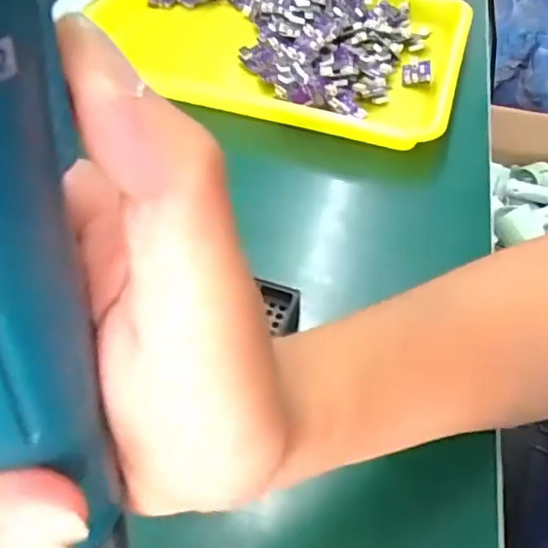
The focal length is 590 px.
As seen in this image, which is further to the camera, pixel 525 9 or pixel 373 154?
pixel 525 9

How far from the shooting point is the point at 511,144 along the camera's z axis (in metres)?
0.977

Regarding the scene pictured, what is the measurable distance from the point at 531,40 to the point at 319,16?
0.603 meters

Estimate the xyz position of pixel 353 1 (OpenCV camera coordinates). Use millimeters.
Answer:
(76, -261, 543)

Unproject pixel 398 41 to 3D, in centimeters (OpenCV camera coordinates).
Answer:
(11.4, -21.5, 52.2)

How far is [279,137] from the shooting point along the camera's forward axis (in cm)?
46.5

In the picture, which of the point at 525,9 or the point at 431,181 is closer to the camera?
the point at 431,181

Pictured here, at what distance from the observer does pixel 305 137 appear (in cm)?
46.2

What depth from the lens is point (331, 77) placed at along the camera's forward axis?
1.551 ft

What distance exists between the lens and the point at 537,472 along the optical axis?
0.346 metres

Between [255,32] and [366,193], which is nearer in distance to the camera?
[366,193]

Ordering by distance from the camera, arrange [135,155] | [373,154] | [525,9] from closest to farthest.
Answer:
[135,155], [373,154], [525,9]

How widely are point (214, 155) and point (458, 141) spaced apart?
0.383 metres

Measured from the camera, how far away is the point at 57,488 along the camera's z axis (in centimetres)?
12.6

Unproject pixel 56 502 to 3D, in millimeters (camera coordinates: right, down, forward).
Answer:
(-42, 44, 125)

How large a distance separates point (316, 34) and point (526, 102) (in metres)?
0.705

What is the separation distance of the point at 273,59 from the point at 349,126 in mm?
123

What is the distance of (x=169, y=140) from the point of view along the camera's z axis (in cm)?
10.4

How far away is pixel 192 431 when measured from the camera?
0.132m

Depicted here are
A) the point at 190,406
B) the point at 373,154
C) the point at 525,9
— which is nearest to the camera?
the point at 190,406

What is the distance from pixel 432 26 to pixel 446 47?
0.025m

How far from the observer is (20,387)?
12.1cm

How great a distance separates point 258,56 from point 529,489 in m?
0.388
